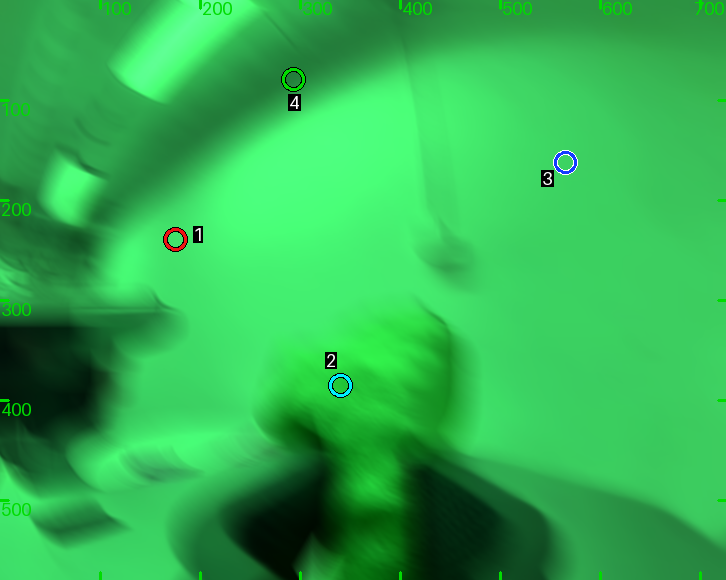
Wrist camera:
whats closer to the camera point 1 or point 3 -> Point 3.
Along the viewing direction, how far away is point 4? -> Around 46 inches.
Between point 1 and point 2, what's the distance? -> Around 71 inches.
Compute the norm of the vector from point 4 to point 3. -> Around 50 inches.
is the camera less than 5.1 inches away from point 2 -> Yes.
